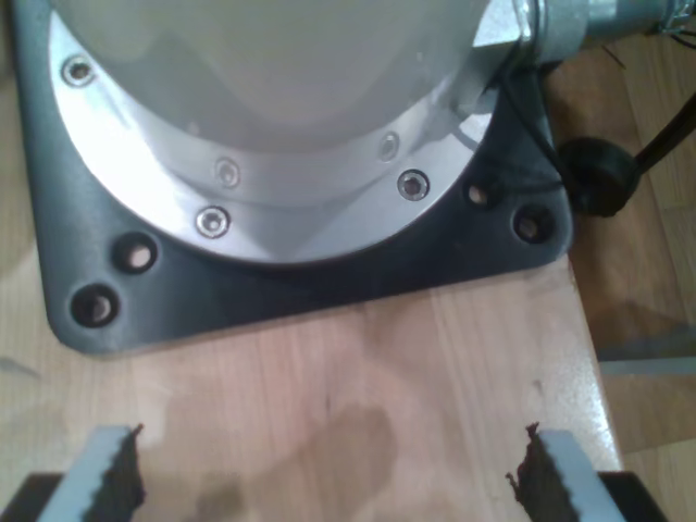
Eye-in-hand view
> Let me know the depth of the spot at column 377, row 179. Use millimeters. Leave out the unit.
132
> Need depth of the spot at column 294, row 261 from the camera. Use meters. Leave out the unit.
0.166
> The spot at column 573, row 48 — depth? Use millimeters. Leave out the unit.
156
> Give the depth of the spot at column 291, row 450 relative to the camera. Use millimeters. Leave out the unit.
181
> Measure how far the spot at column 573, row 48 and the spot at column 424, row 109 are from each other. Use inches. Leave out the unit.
2.7
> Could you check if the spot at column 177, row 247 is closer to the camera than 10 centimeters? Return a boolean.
false
